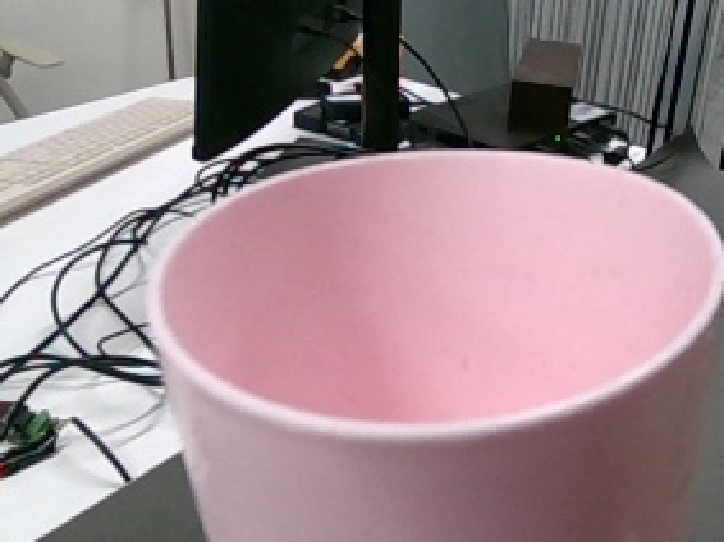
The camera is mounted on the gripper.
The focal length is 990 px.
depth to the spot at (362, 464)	9 cm
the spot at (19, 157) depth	125 cm
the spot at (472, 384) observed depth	16 cm
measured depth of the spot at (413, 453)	9 cm
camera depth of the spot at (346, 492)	9 cm
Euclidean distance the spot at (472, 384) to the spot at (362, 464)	7 cm
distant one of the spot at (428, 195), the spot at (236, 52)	The spot at (236, 52)
